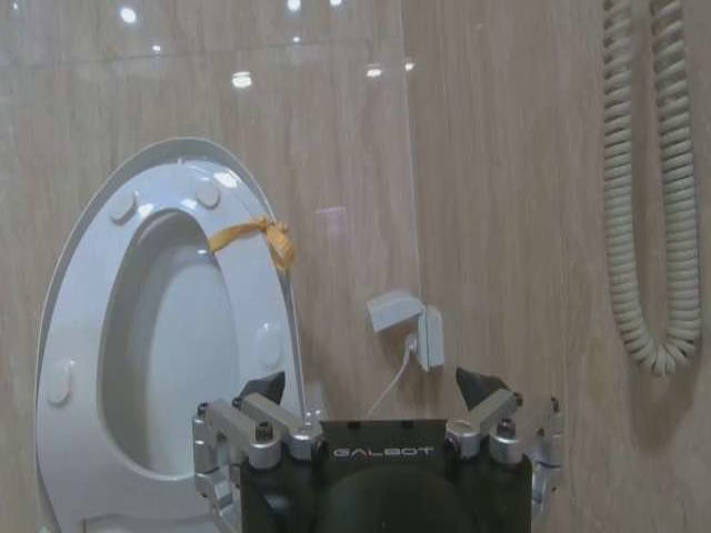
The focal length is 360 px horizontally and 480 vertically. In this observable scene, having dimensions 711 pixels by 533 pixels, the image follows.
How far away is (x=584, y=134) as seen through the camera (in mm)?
356

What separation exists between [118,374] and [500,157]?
62.9 centimetres

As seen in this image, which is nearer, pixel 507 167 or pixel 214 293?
pixel 507 167

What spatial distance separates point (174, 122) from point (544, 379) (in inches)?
33.54

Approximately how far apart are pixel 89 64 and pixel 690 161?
3.504 ft

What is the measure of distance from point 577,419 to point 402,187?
57.9 cm

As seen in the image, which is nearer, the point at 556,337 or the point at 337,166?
the point at 556,337

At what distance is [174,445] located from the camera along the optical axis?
56.7 centimetres

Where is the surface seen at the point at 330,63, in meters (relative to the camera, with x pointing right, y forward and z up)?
(-0.071, 0.877, 0.381)

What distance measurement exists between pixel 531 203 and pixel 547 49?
0.440ft

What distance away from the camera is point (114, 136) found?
2.695 feet

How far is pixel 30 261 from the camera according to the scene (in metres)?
0.793

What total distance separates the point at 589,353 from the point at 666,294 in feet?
0.330

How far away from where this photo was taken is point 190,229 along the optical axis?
0.576 meters

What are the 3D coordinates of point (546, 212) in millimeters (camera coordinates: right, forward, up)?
(223, 427, 52)

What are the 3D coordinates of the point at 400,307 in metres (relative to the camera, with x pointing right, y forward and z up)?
(0.087, 0.759, -0.057)

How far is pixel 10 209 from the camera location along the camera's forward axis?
2.602ft

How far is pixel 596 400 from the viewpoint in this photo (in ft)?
1.192

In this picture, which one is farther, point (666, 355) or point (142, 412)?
point (142, 412)

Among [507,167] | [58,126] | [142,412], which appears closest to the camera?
[507,167]

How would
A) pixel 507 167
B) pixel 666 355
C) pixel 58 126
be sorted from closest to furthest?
pixel 666 355, pixel 507 167, pixel 58 126

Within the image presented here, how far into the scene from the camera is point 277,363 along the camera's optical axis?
0.486 meters

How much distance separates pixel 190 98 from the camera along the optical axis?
33.07 inches
